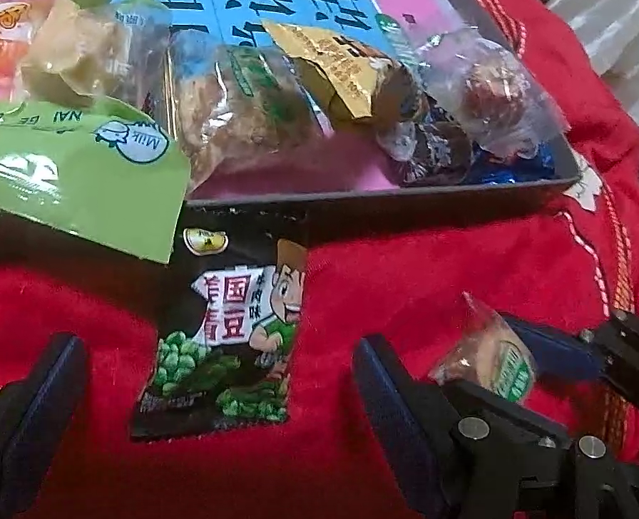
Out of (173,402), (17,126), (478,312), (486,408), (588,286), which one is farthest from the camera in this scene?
(588,286)

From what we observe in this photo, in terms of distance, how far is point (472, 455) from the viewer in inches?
2.95

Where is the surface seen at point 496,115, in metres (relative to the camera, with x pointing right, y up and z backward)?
(0.076, 0.057, -0.167)

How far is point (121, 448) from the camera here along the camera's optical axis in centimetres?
10.4

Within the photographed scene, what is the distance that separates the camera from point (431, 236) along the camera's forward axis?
17.3cm

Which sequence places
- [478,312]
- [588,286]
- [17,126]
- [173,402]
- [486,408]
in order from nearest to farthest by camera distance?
1. [17,126]
2. [173,402]
3. [486,408]
4. [478,312]
5. [588,286]

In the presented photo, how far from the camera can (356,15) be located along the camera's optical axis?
22.5 centimetres

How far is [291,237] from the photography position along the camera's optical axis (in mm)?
121

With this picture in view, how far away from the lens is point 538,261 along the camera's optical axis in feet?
0.686

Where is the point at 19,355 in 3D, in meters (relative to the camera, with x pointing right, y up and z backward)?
(-0.078, -0.028, -0.095)

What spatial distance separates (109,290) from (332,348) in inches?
2.84

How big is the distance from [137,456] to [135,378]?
0.023 m

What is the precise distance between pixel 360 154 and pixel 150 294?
0.097 m

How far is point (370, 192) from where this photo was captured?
132 millimetres

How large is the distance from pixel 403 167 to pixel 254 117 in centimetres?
7.0

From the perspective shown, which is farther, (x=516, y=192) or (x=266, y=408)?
(x=516, y=192)

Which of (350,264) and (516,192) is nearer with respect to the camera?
(350,264)

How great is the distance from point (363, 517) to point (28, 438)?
10.7 cm

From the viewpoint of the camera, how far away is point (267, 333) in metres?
0.115

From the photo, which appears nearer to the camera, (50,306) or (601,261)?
(50,306)

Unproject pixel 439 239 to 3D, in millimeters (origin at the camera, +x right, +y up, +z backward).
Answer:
(49, 7, -175)

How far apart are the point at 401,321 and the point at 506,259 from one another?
2.84 inches

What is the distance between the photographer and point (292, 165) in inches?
5.78
